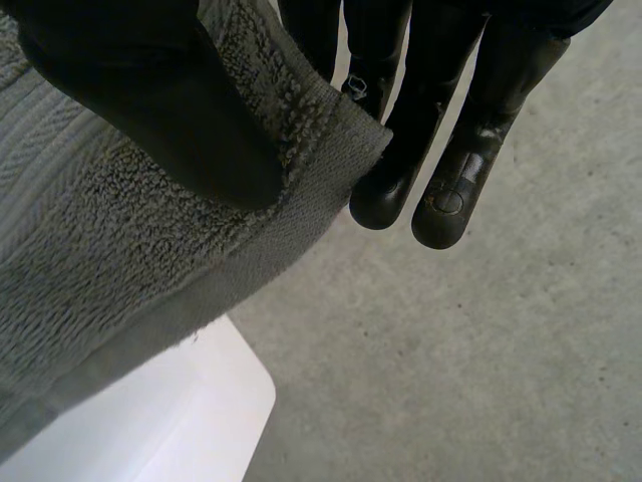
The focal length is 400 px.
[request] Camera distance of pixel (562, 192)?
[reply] It's roughly 0.642 m from the lens.
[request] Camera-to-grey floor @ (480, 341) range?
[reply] Roughly 0.712 m.
